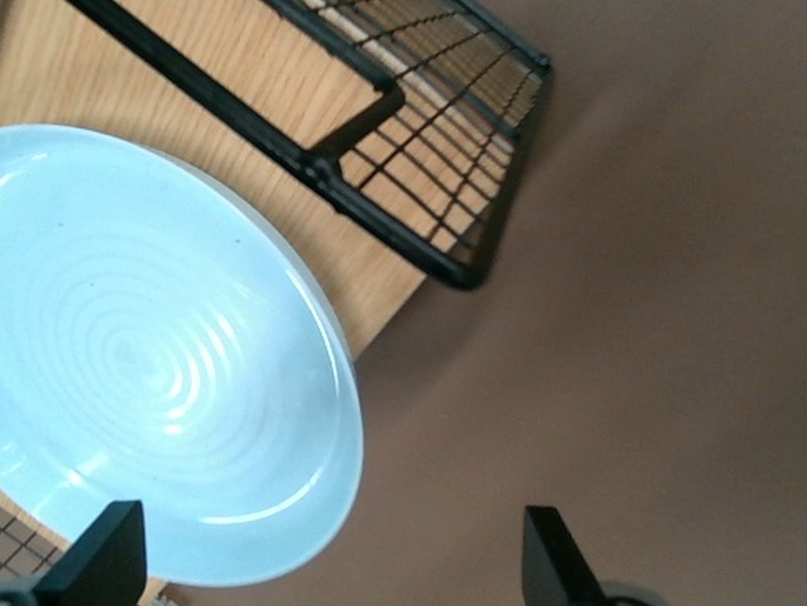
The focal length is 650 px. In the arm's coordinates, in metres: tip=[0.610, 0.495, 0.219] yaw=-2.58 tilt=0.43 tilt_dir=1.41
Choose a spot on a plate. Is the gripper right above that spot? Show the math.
Plate: pixel (117, 336)
Where the gripper would land: (477, 228)
Gap right in the image ≈ -0.104 m
Gap up in the image ≈ 0.009 m (measured parallel to the ground, though from here the point appears below the landing spot)
Image right, in the arm's axes = (cos(yaw), sin(yaw)) = (cos(-2.58), sin(-2.58)) = (-0.846, -0.533)
Image up, in the arm's axes = (-sin(yaw), cos(yaw)) = (0.533, -0.846)
Move = gap right × image right + gap up × image up = -0.104 × (-0.846, -0.533) + 0.009 × (0.533, -0.846) = (0.093, 0.048) m
Target = tip + move = (0.610, 0.495) + (0.093, 0.048) = (0.703, 0.543) m
Length of the move = √(0.093² + 0.048²) = 0.105 m
Lined up (within 0.02 m)? 0.105 ≥ 0.02, so no
